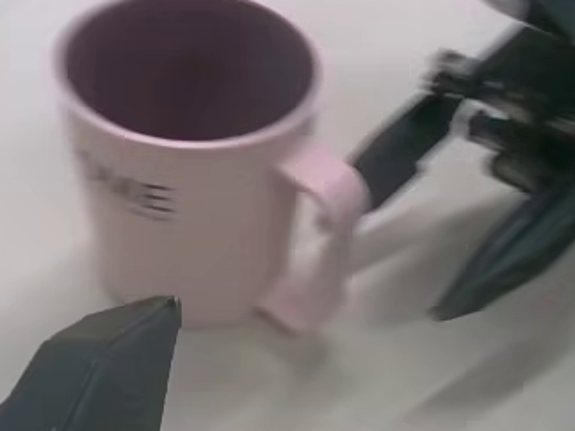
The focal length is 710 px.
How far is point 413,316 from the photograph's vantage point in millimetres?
263

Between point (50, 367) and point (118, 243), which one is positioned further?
point (118, 243)

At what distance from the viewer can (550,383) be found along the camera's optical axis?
0.24 metres

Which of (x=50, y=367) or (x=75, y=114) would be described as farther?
(x=75, y=114)

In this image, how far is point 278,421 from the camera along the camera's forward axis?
234mm

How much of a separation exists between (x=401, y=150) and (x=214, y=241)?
8.6cm

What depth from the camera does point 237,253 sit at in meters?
0.24

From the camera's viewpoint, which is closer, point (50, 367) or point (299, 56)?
point (50, 367)

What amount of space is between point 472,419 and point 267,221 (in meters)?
0.10

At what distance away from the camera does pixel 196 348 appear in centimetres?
25.2

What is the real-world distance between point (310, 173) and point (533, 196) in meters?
0.08

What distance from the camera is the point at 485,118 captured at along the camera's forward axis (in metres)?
0.28

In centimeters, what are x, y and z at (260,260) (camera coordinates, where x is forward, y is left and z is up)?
(25.0, 0.9, -1.6)

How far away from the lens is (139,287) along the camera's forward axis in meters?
0.26

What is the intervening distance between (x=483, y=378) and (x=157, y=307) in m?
0.18

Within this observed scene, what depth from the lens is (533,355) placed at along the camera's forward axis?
252 mm

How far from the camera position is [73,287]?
269 millimetres

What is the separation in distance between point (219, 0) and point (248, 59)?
2.1 centimetres

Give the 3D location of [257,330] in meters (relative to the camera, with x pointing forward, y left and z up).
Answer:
(0.257, 0.011, -0.042)

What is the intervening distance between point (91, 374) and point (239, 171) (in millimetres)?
145

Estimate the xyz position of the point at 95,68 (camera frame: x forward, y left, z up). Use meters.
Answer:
(0.239, 0.062, 0.047)
